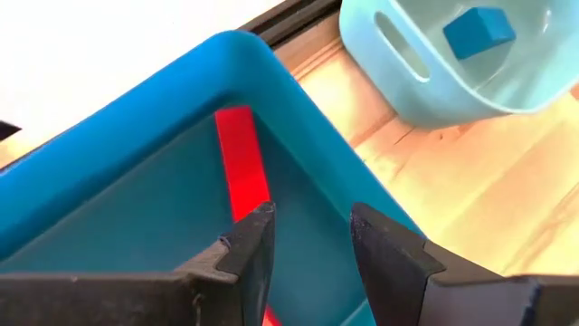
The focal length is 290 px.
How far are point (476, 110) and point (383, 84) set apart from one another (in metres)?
0.071

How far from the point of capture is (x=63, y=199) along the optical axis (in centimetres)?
16.9

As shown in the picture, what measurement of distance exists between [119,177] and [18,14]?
0.456 ft

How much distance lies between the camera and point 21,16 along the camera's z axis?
203mm

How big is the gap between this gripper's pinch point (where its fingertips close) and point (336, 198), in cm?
9.4

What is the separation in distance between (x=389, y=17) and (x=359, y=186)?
9.2 centimetres

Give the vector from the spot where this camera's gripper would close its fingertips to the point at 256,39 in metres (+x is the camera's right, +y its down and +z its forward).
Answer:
(-0.028, -0.082, 0.036)

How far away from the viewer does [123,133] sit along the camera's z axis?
158 mm

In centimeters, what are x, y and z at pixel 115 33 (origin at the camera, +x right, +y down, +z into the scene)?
(-12.8, -9.6, 21.1)

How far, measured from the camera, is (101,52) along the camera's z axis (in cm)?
20.7

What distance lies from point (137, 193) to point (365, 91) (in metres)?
0.177

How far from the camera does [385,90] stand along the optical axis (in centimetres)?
21.1

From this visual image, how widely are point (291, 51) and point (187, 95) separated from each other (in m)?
0.092

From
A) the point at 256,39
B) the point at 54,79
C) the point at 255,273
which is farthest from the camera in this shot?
the point at 54,79

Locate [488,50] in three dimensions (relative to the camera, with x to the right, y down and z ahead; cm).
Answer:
(16.4, -9.6, 24.1)

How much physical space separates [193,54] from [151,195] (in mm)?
97

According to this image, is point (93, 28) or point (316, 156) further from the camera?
point (93, 28)

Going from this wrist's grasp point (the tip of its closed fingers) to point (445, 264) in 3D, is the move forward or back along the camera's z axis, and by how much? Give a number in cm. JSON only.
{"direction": "back", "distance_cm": 4.6}

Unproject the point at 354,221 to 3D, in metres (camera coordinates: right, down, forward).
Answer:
(0.022, 0.019, 0.101)

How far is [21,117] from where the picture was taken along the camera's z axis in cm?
19.3

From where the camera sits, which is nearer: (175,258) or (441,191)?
(175,258)

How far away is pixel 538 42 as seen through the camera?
24.9 cm

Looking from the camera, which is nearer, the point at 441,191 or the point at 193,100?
the point at 193,100

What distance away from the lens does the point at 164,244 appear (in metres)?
0.186

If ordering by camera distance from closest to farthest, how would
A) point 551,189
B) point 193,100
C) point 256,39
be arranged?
point 256,39 → point 193,100 → point 551,189

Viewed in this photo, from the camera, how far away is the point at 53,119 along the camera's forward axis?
194 mm

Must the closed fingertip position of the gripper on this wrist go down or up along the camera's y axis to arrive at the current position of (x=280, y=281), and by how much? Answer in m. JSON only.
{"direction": "down", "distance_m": 0.057}
